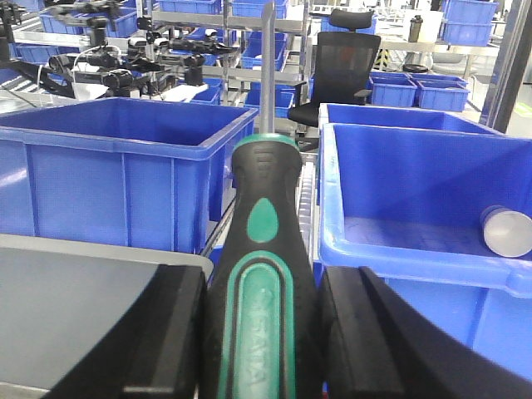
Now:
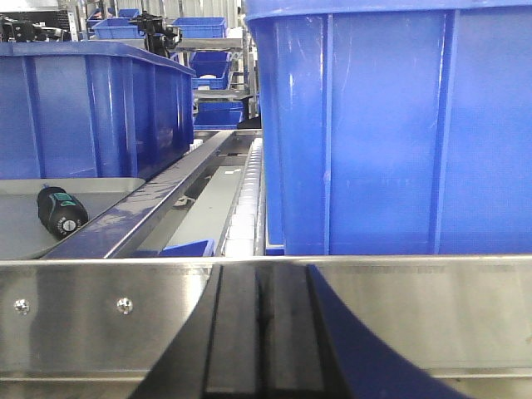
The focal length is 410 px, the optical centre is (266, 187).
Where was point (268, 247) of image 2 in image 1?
hidden
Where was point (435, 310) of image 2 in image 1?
out of view
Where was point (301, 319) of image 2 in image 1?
on the gripper
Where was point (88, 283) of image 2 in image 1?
out of view
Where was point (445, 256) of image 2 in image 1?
out of view
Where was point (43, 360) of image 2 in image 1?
out of view
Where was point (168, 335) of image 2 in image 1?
out of view
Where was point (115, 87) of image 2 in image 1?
[195, 180]
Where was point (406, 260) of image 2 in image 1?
out of view
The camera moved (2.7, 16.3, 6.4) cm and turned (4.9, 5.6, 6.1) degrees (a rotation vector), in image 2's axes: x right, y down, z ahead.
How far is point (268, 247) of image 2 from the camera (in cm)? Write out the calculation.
Match in image 1: hidden, so can't triangulate
Depth by eye ≈ 30.8 cm
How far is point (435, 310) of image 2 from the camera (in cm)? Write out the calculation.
Match in image 1: out of view, so can't triangulate
Depth by eye ≈ 23.8 cm
